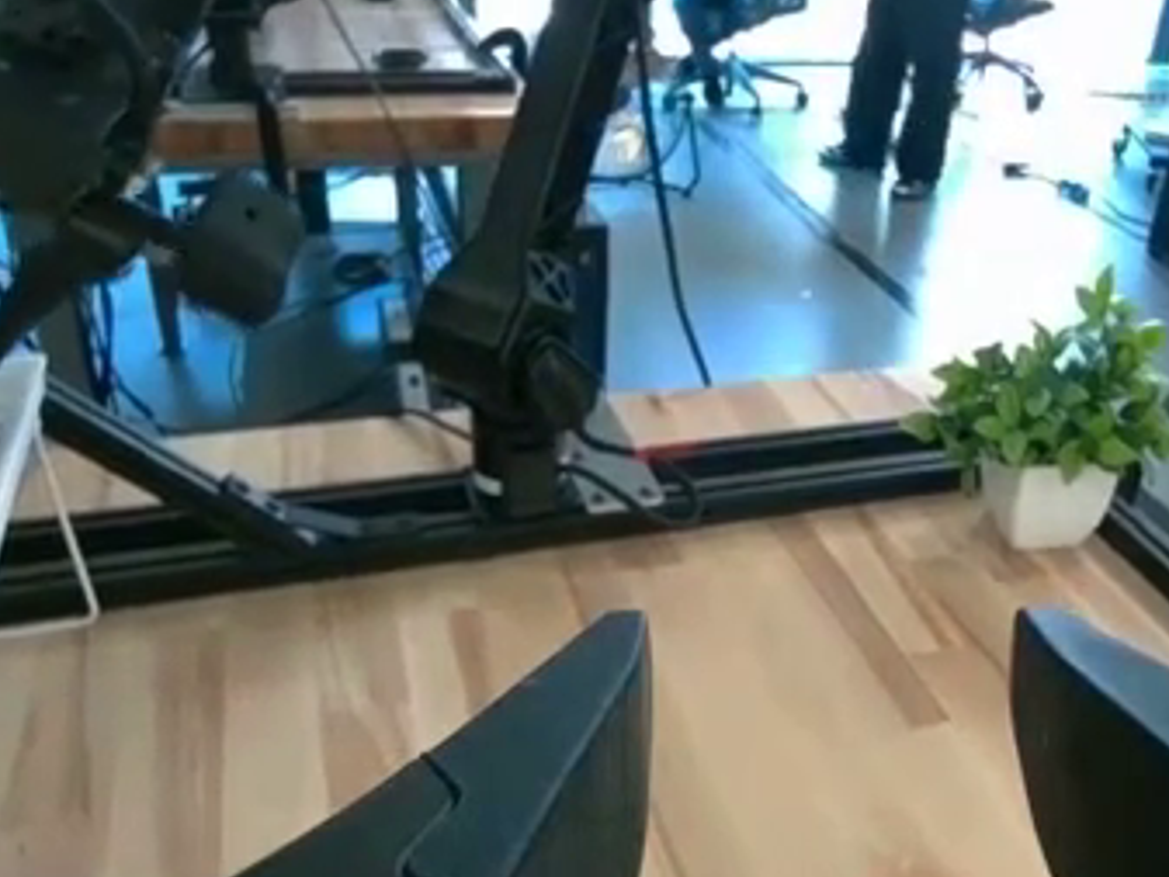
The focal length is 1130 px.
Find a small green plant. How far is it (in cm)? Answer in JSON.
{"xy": [1070, 403], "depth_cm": 65.4}
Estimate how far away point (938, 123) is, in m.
4.142
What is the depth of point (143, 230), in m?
0.406
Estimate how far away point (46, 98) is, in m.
0.362
